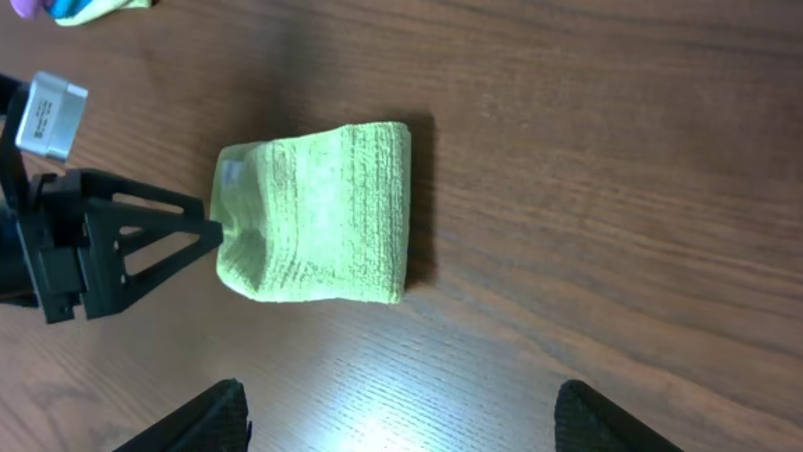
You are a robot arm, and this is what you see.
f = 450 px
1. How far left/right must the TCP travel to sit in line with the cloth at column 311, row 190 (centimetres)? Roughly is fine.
left by 6cm
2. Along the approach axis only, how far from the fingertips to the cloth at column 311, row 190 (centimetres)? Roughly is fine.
about 22cm
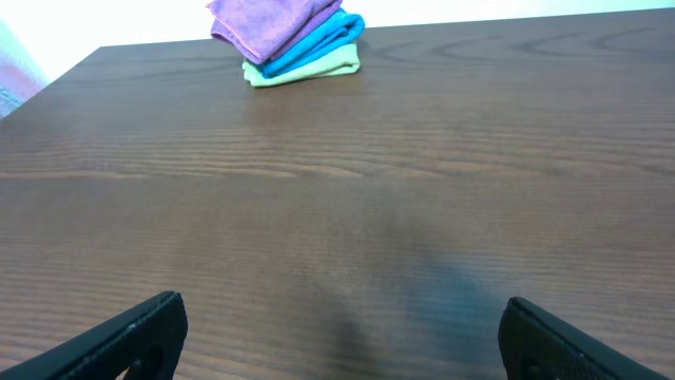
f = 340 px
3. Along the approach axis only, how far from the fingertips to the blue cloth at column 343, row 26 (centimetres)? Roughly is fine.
about 42cm
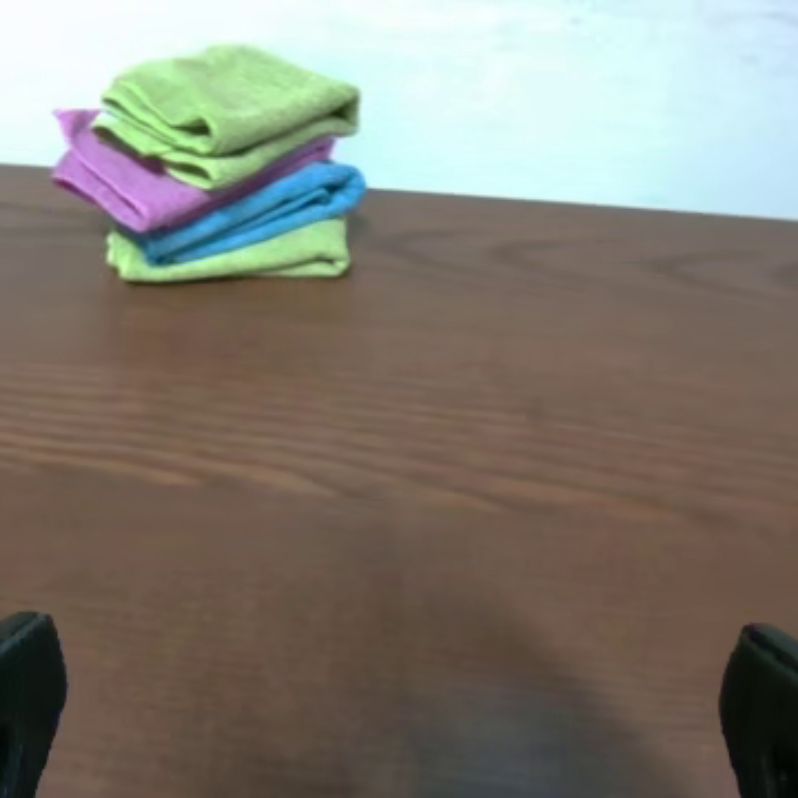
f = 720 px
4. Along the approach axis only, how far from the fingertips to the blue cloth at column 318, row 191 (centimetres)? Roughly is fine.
about 42cm
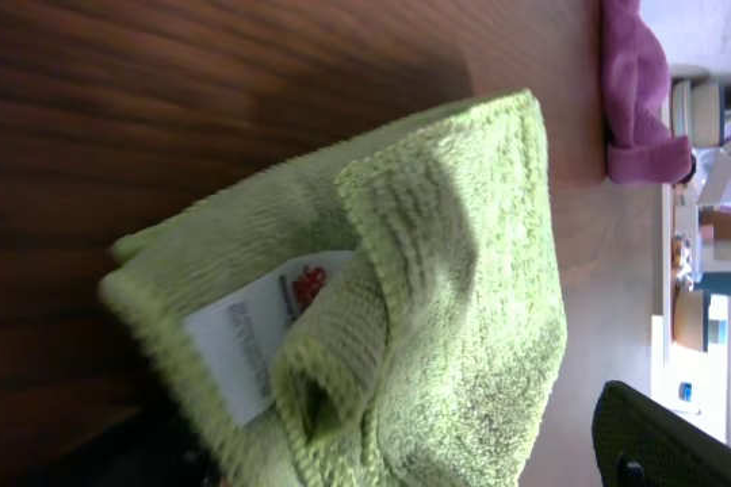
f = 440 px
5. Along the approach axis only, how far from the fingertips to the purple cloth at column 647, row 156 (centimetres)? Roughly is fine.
about 36cm
